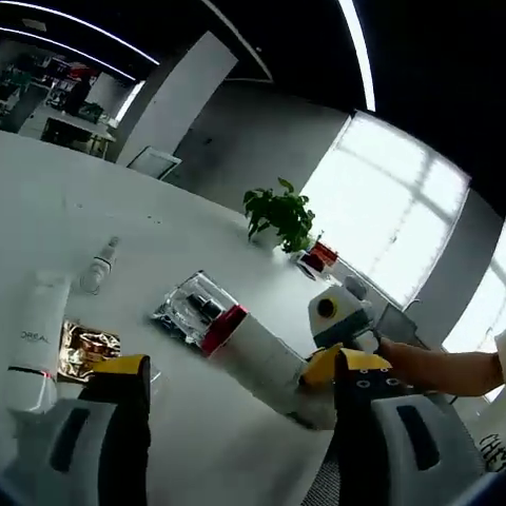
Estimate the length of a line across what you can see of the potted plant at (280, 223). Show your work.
Actual size ≈ 30.4 cm
Endpoints: (276, 192), (285, 252)
Size in pixels = √((285 - 276)² + (252 - 192)²) = 61 px
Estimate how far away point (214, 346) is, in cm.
14.2
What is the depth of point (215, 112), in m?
3.218
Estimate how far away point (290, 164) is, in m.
2.608
